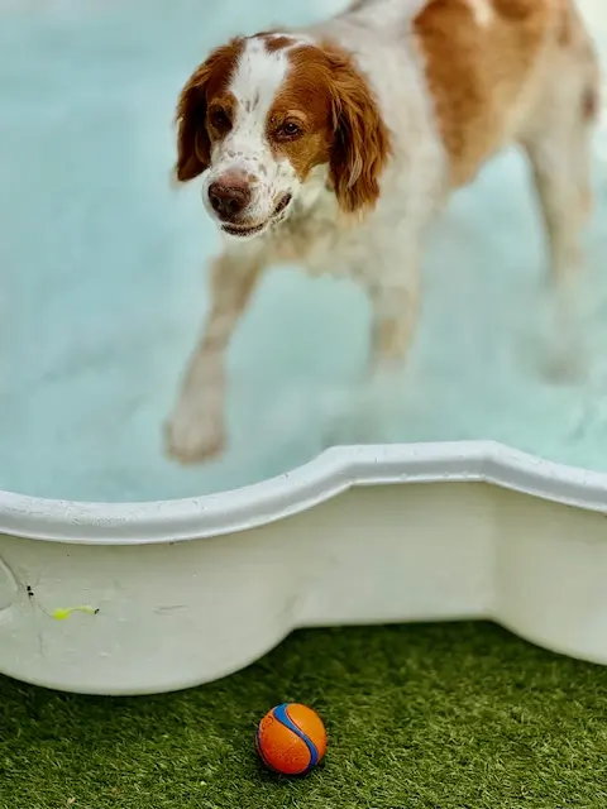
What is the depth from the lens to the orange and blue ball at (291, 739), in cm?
139.7
